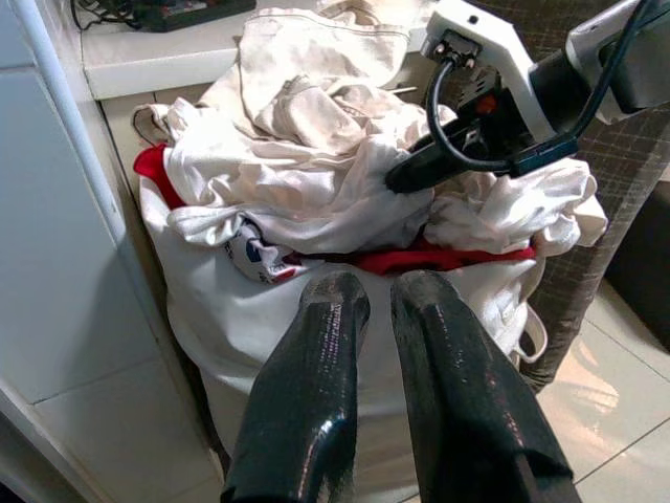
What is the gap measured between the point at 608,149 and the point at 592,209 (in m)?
0.16

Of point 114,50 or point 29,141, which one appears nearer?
point 29,141

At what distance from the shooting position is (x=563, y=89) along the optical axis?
0.24m

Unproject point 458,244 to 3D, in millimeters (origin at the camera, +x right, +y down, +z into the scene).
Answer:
(88, -5, 316)

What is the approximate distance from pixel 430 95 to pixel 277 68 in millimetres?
302

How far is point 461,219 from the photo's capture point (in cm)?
30.4

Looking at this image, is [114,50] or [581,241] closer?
[581,241]

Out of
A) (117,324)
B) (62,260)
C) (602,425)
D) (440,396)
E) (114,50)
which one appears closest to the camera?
(440,396)

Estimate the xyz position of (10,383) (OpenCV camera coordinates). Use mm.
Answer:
(-289, 116, 372)

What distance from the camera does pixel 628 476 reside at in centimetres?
79.6

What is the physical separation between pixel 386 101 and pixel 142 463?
534mm

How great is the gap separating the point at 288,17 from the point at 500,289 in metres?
0.41

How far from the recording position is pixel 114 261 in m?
0.36

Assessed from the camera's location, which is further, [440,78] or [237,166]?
[237,166]

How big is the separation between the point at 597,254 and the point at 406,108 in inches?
10.99

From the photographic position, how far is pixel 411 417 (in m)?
0.08

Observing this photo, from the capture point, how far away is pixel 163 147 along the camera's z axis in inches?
14.92

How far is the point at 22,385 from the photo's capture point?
380mm

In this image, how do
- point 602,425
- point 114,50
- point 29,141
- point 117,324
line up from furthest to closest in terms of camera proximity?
point 602,425
point 114,50
point 117,324
point 29,141

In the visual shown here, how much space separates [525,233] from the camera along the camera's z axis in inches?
12.41

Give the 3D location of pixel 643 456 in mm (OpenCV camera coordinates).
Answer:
(582, 393, 816)

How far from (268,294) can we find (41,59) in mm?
206

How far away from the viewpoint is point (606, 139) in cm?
46.4
